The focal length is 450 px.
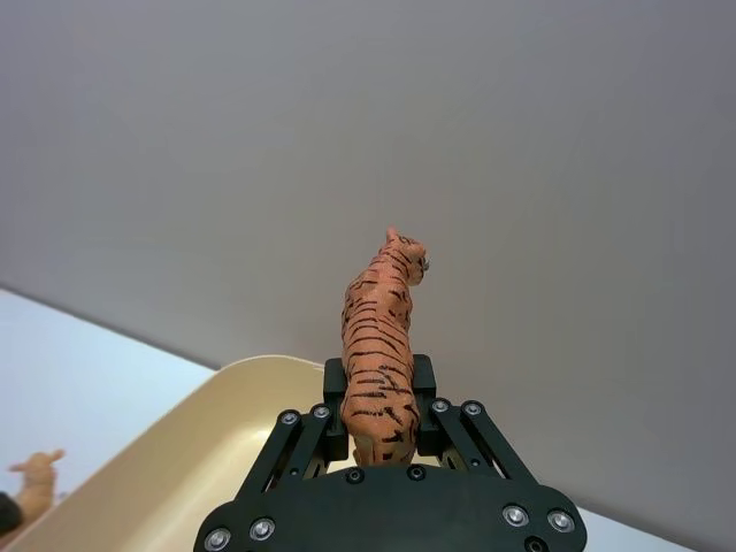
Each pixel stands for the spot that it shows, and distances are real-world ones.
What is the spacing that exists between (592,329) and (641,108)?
0.14 meters

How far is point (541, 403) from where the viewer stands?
0.34 metres

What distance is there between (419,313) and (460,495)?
9.60 inches

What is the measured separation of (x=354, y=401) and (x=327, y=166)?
8.73 inches

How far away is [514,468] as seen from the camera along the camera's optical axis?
0.13 m

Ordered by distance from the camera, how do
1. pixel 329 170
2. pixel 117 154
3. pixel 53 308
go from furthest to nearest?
pixel 53 308 > pixel 117 154 > pixel 329 170

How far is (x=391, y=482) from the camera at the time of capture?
0.366ft

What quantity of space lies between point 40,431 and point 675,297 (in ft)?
1.76

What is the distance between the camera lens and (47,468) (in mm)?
321

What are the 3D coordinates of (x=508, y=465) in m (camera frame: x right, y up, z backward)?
(0.041, -0.054, -0.129)

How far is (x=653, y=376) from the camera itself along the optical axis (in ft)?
0.94

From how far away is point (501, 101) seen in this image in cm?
25.6

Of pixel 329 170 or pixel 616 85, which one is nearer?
pixel 616 85

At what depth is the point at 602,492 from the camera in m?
0.35

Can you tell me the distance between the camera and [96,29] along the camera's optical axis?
1.211ft

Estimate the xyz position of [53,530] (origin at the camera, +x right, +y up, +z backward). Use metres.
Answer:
(-0.188, -0.153, -0.270)

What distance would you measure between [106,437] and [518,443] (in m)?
0.37

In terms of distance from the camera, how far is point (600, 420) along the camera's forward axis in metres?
0.32

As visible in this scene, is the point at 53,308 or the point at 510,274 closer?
the point at 510,274

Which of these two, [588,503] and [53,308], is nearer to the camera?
[588,503]

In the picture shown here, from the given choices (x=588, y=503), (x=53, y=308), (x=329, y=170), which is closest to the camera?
(x=329, y=170)

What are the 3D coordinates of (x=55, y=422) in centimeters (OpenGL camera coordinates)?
(-30.4, -14.3, -43.9)

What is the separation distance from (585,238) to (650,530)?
9.58 inches
